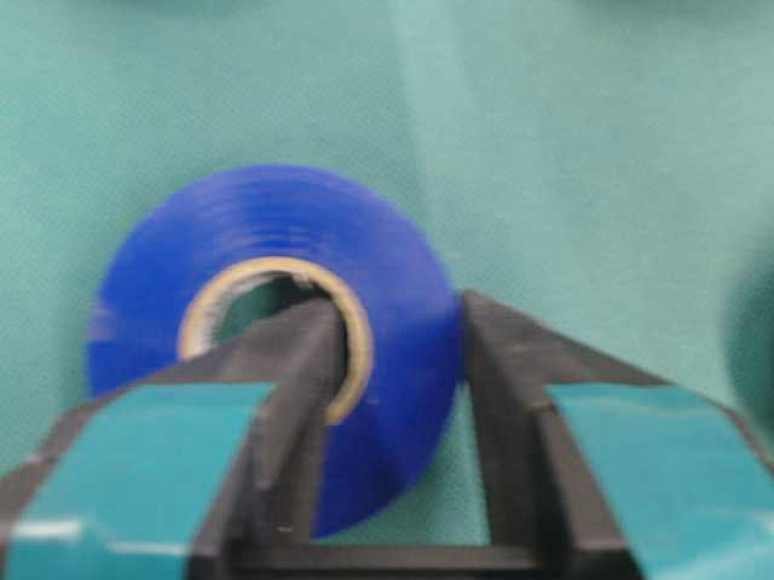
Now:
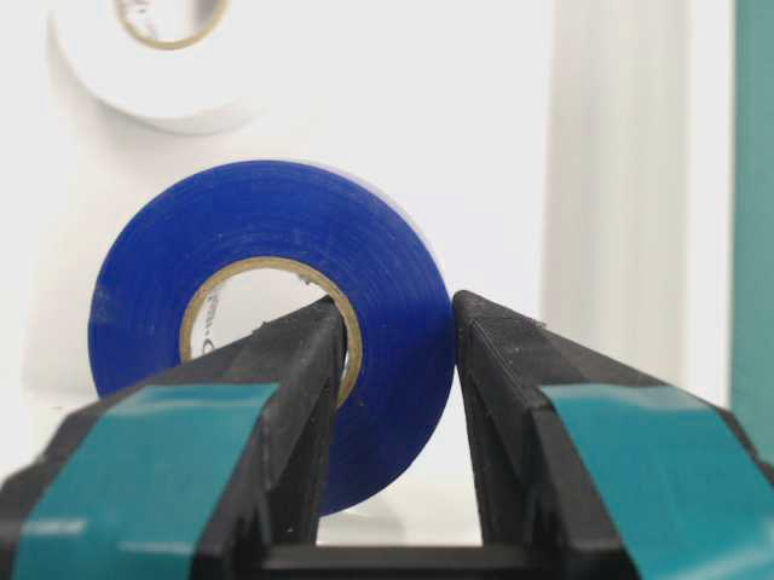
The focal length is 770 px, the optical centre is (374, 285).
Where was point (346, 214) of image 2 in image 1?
moved
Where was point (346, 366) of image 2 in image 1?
moved
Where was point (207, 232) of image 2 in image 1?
moved
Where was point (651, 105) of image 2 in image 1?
out of view
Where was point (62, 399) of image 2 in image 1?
out of view
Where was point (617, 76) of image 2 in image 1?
out of view
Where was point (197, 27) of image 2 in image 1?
out of view
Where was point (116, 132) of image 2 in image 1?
out of view
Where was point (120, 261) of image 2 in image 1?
moved
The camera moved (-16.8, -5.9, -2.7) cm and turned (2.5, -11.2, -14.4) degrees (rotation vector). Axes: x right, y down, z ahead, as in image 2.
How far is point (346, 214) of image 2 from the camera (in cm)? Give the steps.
Match in image 1: it moved, so can't triangulate
Depth by eye ~ 12.8 cm
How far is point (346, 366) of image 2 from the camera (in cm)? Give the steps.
Match in image 1: it moved, so can't triangulate
Depth by eye ~ 13.2 cm
